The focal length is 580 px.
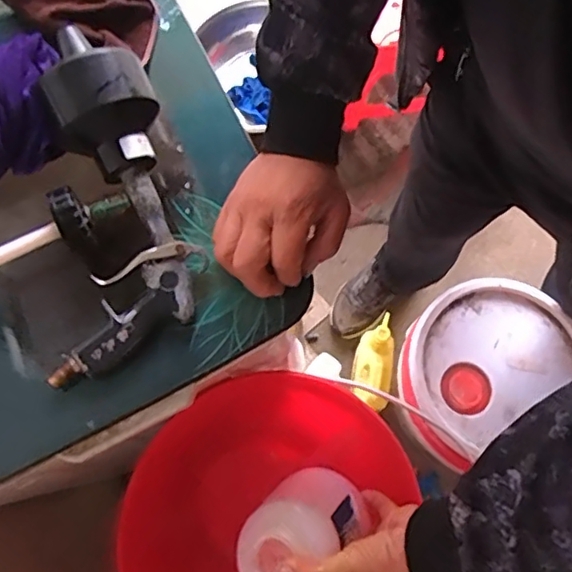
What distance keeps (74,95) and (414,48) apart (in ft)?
0.964

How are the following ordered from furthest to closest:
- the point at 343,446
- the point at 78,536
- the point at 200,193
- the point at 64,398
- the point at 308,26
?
the point at 78,536 → the point at 343,446 → the point at 200,193 → the point at 64,398 → the point at 308,26

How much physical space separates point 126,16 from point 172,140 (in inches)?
5.93

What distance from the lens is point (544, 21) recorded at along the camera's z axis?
0.963 feet

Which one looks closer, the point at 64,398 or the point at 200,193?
the point at 64,398

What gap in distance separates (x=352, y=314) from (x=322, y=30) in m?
0.938

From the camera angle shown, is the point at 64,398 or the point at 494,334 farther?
the point at 494,334

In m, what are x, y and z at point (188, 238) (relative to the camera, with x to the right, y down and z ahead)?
(-0.089, -0.046, 0.539)

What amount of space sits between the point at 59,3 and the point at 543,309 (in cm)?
86.6

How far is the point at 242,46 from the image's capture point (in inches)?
61.15

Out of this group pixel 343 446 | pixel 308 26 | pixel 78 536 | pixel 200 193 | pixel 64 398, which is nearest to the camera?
pixel 308 26

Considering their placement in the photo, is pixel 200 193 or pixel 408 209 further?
pixel 408 209

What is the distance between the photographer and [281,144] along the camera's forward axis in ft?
1.699

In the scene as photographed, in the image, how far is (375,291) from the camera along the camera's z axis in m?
1.313

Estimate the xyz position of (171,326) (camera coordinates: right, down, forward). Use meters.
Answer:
(-0.097, 0.031, 0.512)

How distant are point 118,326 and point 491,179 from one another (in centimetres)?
50.4

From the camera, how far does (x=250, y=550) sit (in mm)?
577

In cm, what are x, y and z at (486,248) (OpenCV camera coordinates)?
(48.2, -9.4, 139.4)

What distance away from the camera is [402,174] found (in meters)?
1.424

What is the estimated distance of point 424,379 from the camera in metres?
0.952

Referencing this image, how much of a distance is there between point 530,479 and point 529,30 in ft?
0.964

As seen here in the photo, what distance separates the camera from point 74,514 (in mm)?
889

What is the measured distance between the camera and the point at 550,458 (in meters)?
0.407
